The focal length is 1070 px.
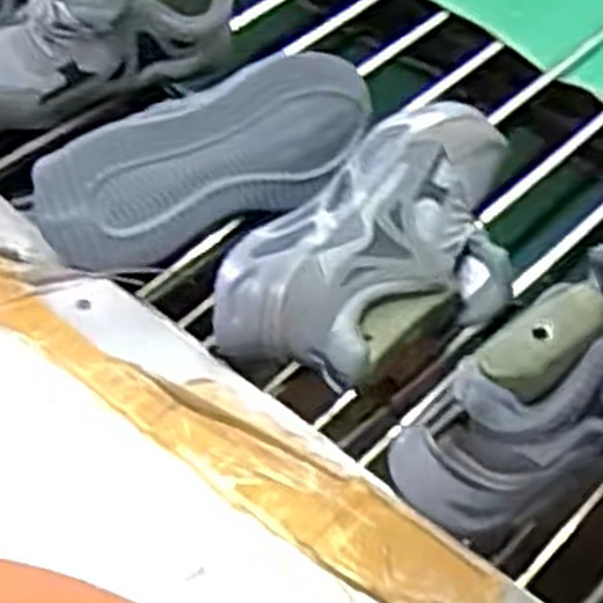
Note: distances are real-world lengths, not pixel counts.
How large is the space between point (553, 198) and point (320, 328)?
706 millimetres

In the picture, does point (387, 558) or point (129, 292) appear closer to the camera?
point (387, 558)

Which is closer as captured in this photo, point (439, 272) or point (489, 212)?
point (439, 272)

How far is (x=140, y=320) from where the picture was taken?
33.02 inches

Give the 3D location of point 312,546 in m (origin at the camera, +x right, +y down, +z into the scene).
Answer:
(0.007, 0.163, 0.699)

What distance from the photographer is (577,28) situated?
123.2 cm

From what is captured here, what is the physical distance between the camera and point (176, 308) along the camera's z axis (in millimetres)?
907

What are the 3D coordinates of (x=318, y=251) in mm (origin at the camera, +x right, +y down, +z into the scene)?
(13, -37, 822)

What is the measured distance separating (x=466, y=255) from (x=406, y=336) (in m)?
0.086

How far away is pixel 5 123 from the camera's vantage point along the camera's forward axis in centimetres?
99.5

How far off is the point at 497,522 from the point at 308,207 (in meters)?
0.295

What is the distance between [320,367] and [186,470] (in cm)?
12.7

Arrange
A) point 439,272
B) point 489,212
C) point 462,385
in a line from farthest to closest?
point 489,212 → point 439,272 → point 462,385

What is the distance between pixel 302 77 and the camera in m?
0.894

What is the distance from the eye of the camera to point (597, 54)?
1.086 m

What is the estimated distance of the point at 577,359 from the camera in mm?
694

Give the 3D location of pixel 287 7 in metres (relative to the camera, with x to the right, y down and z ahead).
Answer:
(-0.014, -0.316, 1.197)

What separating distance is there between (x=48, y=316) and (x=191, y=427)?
0.485ft

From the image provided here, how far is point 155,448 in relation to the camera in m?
0.749

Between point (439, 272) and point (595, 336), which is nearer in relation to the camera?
point (595, 336)

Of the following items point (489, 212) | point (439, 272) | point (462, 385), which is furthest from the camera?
point (489, 212)

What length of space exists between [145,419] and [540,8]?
0.737 metres

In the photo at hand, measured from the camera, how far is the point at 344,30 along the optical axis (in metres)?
1.170
